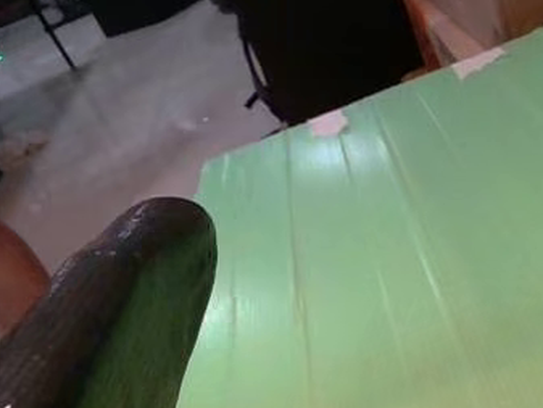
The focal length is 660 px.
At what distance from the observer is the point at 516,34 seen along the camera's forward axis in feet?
1.91

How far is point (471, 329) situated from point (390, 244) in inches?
3.61

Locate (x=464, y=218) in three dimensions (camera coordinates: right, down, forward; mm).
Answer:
(111, 9, 367)

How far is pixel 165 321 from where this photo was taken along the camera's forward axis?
3.30 inches

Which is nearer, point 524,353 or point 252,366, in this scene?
point 524,353

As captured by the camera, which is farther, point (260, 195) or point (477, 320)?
point (260, 195)

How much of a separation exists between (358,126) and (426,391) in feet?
0.94

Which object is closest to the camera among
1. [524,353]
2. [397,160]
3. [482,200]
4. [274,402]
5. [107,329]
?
[107,329]

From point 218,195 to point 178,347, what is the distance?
43.6cm

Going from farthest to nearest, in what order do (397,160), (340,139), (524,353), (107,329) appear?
1. (340,139)
2. (397,160)
3. (524,353)
4. (107,329)

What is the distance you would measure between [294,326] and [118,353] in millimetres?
288

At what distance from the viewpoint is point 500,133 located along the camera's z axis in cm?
42.8

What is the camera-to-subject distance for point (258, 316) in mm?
373

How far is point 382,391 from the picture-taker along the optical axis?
11.35 inches

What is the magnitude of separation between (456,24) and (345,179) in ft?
1.23

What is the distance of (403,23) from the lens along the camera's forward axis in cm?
97.9

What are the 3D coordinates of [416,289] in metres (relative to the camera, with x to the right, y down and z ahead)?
(0.075, 0.044, 0.335)

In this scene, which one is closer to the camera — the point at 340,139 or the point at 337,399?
the point at 337,399

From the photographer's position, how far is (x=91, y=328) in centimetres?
6.9

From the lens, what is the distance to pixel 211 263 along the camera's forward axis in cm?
10.3

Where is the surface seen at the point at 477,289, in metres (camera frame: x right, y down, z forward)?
(0.101, 0.042, 0.315)

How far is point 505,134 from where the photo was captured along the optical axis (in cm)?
42.4

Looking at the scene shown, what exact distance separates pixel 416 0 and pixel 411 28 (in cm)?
13.6
